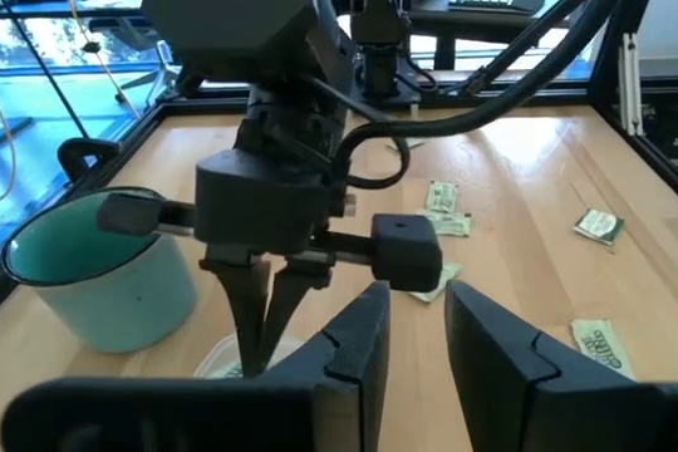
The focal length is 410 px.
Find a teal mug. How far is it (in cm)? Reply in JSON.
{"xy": [111, 280], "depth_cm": 27.9}
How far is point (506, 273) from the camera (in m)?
0.388
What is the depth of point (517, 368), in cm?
6.5
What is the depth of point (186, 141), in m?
0.612
